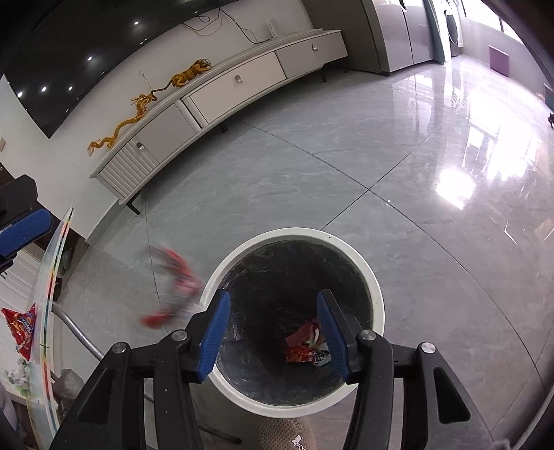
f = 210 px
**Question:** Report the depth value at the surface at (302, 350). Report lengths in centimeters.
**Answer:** 38.8 centimeters

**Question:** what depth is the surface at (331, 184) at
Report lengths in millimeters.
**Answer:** 678 millimeters

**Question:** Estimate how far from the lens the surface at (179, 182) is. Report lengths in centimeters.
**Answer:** 106.9 centimeters

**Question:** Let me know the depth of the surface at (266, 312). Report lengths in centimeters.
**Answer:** 40.7 centimeters

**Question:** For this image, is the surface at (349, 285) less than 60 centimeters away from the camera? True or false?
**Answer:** True

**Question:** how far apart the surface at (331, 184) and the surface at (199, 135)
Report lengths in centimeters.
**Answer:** 81.7 centimeters

